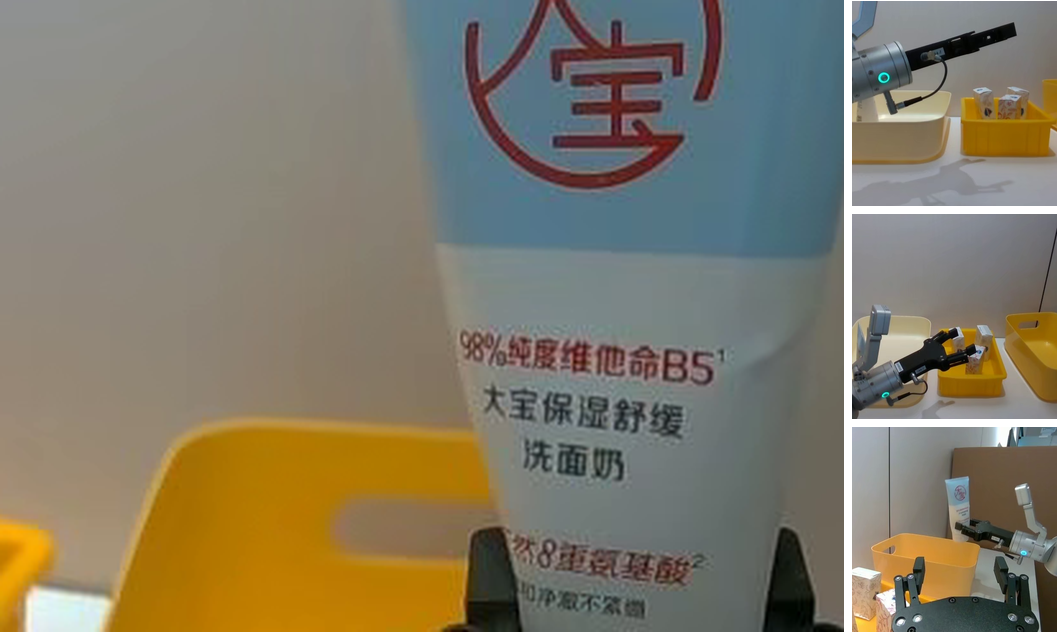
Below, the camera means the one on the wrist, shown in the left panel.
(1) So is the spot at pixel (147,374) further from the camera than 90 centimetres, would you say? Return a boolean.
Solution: False
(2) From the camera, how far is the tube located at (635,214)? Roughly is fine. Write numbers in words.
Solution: Fourteen centimetres.
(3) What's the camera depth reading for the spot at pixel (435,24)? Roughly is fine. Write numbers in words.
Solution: Fourteen centimetres.
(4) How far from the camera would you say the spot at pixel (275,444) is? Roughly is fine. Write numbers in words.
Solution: Forty centimetres.
